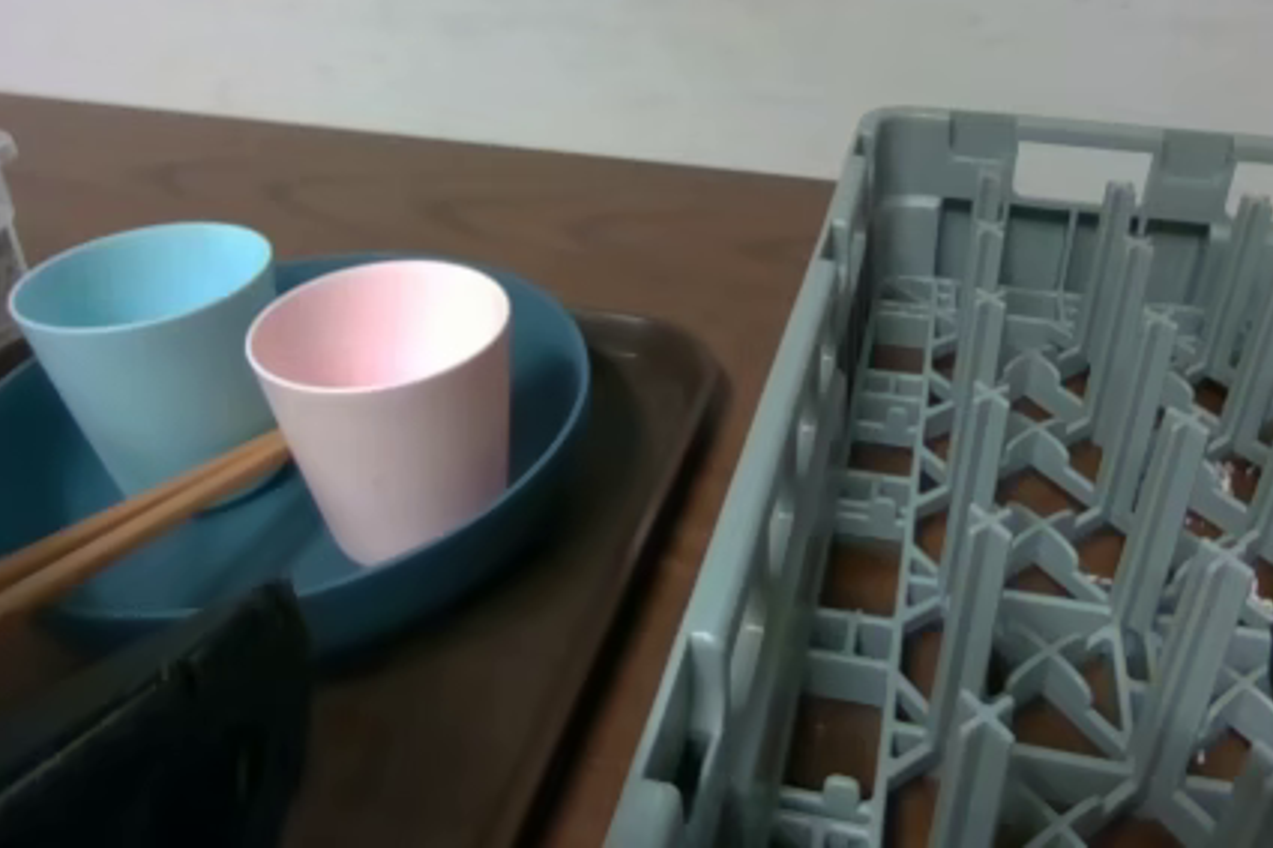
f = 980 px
Prompt: Which is horizontally closer to the left edge of the image, the light-blue cup at pixel (163, 268) or the pale-pink cup at pixel (381, 343)?
Response: the light-blue cup

Prompt: If the pale-pink cup at pixel (381, 343) swapped spots with whatever lies at the centre of the frame, would the centre item head right or left?
Response: left

